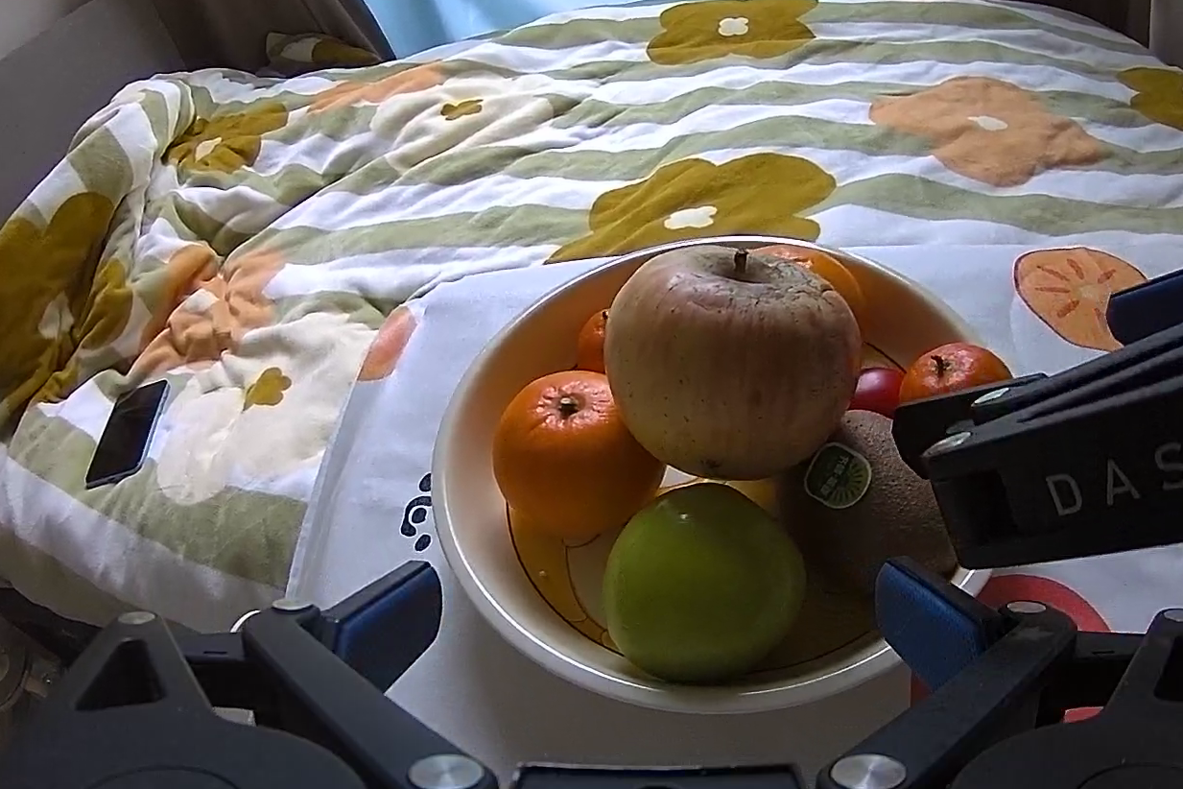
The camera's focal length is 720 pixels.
To slip past the dark phone at pixel [129, 430] without contact, should the gripper travel along the right or left part of the frame? right
If a zoomed-in crop is centered on the dark phone at pixel [129, 430] and I want it on the green apple at pixel [704, 578] instead, which way do I slide the crop, right or left? right
If you ran a tape measure from the lens to each object, which of the red tomato at pixel [880, 383] or the dark phone at pixel [129, 430] would give the smaller reading? the red tomato
